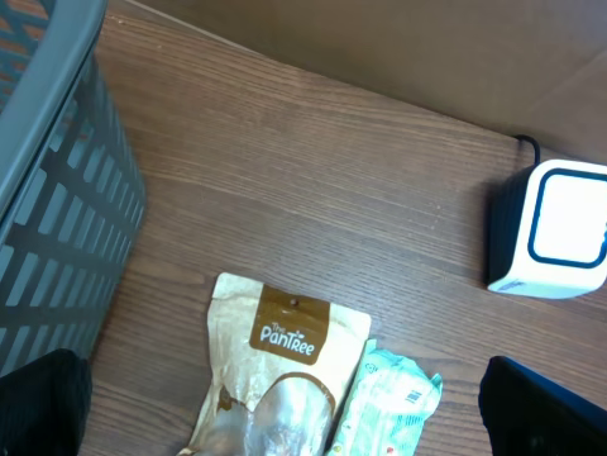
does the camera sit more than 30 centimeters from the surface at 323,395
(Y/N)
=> Y.
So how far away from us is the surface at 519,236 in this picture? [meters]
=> 0.376 meters.
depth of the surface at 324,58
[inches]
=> 17.7 inches.
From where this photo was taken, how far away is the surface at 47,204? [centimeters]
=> 19.9 centimeters.
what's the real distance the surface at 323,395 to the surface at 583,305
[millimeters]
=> 291 millimeters.
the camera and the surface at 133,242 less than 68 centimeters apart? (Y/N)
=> Y.
